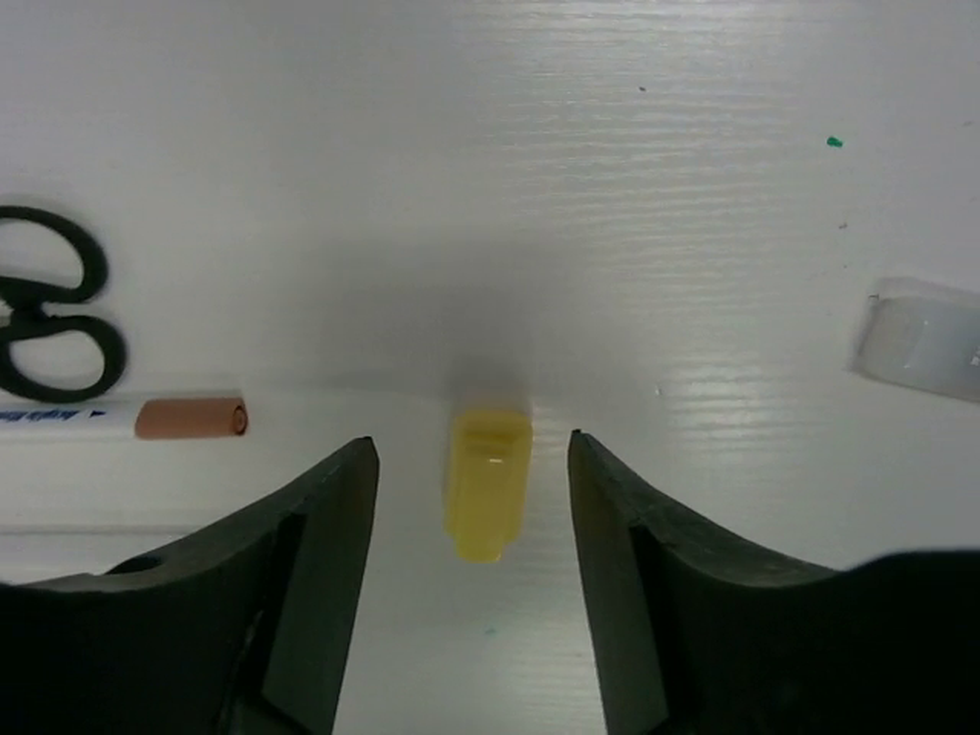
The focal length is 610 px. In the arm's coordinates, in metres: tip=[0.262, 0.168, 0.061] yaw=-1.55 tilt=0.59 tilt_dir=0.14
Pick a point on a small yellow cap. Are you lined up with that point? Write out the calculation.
Small yellow cap: at (487, 483)
Where the gripper would land: (483, 405)
Offset right in the image: about 0.002 m
Offset up in the image: about -0.019 m
Image right, in the arm's axes = (cos(yaw), sin(yaw)) = (cos(-1.55), sin(-1.55)) = (0.021, -1.000)
Image up, in the arm's axes = (-sin(yaw), cos(yaw)) = (1.000, 0.021)
Move = offset right * image right + offset up * image up = 0.002 * (0.021, -1.000) + (-0.019) * (1.000, 0.021) = (-0.019, -0.002) m
Goal = tip + move = (0.262, 0.168) + (-0.019, -0.002) = (0.243, 0.166) m
Length of the move = sqrt((-0.019)^2 + (-0.002)^2) = 0.019 m
Lined up (within 0.02 m)? 0.019 < 0.02, so yes
